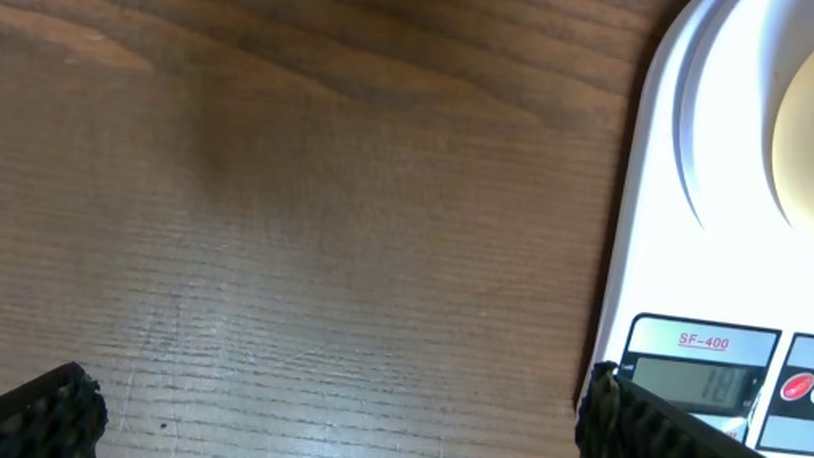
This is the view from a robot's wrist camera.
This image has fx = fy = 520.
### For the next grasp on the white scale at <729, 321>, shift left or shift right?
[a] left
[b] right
b

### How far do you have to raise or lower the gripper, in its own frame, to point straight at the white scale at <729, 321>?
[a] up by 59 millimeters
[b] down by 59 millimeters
b

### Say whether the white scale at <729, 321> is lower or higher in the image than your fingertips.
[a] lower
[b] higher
b

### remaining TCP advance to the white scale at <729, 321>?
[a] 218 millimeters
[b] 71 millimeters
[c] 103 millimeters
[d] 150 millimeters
c

